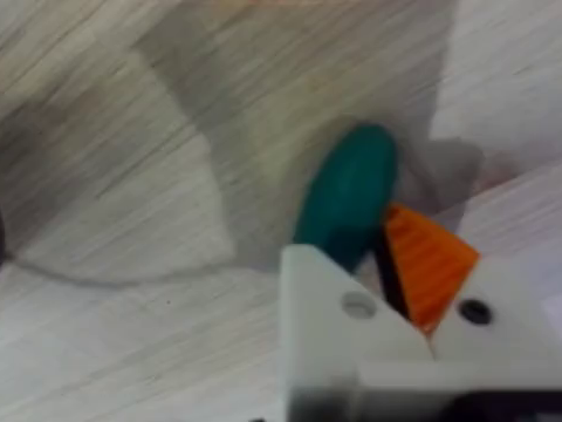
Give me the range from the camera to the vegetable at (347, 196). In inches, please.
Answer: 7.4 inches.
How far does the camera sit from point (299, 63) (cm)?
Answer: 16.7 centimetres.
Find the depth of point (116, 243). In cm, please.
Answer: 20.1 centimetres.
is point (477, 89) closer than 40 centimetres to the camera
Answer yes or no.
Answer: Yes.
